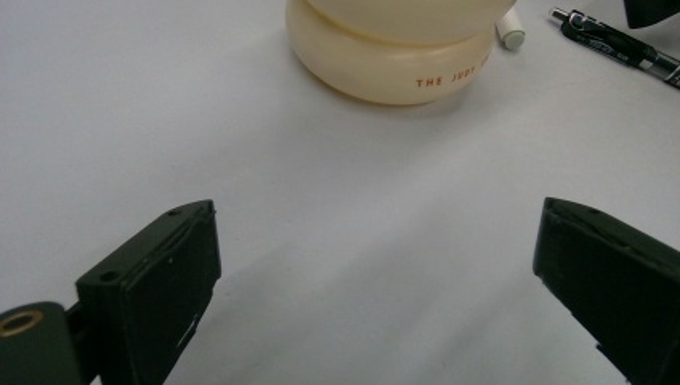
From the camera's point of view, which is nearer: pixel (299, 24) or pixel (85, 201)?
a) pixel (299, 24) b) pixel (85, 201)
b
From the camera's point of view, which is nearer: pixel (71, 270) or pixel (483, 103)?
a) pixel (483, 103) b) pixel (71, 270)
b
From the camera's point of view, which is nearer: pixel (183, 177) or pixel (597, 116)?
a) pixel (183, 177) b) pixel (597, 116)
a
